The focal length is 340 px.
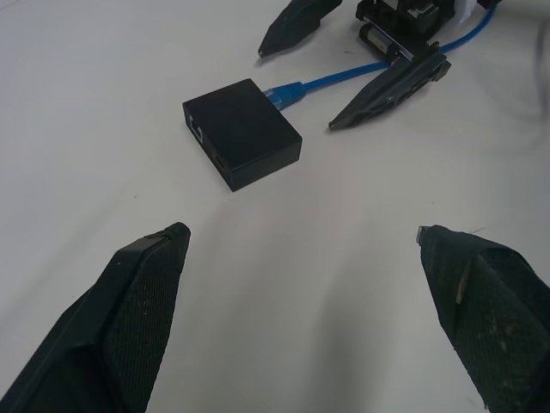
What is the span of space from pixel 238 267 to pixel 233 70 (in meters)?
0.138

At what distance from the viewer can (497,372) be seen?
6.6cm

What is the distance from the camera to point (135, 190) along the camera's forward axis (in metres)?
0.175

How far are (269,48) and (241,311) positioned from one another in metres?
0.171

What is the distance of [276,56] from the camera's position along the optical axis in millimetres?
235

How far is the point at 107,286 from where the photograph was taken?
0.216 ft

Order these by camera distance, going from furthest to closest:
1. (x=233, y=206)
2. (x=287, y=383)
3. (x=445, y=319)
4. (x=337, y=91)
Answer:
1. (x=337, y=91)
2. (x=233, y=206)
3. (x=287, y=383)
4. (x=445, y=319)

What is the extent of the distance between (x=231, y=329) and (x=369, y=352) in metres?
0.059

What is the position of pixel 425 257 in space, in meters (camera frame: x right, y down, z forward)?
(0.043, 0.014, 0.096)

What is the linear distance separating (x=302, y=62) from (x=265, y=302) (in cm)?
16.7

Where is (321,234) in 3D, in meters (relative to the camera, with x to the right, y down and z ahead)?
(0.023, 0.013, 0.170)

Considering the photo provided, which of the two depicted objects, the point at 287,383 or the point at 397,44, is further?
the point at 397,44

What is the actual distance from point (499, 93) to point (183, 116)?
214 millimetres

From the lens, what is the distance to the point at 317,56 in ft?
0.781

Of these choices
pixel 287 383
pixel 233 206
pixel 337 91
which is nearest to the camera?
pixel 287 383

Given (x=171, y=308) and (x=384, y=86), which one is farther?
(x=384, y=86)

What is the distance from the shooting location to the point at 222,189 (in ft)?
0.593

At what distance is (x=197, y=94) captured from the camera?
0.213 metres

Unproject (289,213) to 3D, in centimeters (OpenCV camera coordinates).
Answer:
(0.7, 0.3, 17.6)

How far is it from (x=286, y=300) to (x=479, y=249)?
0.092 m

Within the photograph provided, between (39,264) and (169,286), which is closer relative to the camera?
(169,286)

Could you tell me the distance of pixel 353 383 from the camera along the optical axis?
137 millimetres

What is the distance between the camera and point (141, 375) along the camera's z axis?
6.9 centimetres
